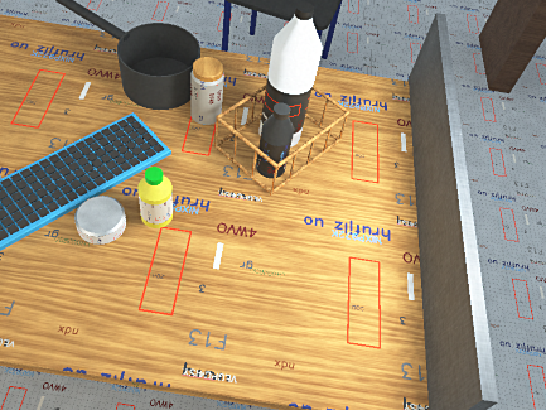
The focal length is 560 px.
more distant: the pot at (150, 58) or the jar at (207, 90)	The pot.
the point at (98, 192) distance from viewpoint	1016 mm.
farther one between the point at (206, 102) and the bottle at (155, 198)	The point at (206, 102).
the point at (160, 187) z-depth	926 mm.
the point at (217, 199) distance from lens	1053 mm.
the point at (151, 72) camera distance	1221 mm.
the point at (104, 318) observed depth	893 mm.
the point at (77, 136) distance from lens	1097 mm.
